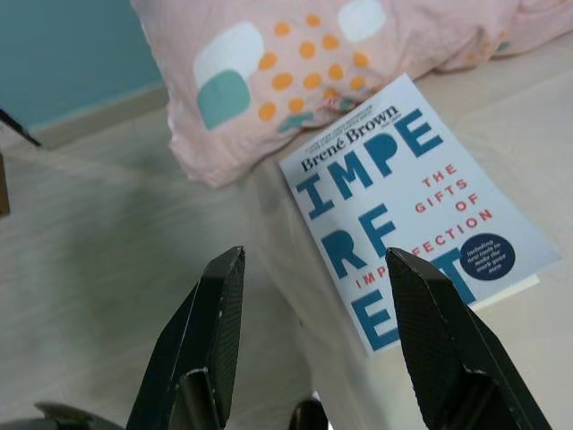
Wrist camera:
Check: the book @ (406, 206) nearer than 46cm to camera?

Yes.

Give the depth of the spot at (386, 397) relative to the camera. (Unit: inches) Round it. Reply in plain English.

The range from the camera to the spot at (386, 397) is 10in.

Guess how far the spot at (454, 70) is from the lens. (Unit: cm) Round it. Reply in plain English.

In camera coordinates, the spot at (454, 70) has a depth of 40cm.

